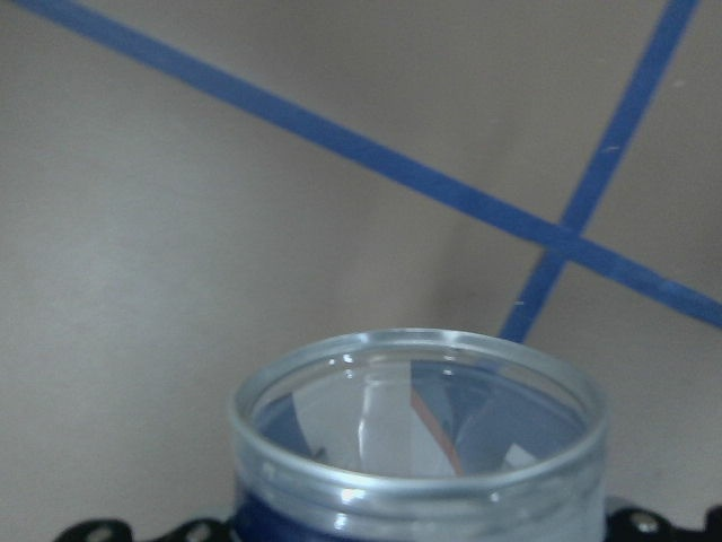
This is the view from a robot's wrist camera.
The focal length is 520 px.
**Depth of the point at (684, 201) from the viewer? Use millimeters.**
It's about 194 millimeters away.

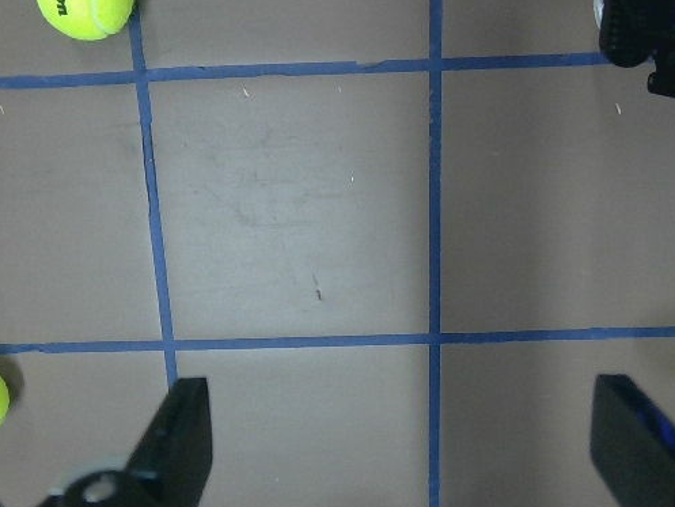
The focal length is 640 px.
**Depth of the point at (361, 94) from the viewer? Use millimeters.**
It's about 511 millimeters away.

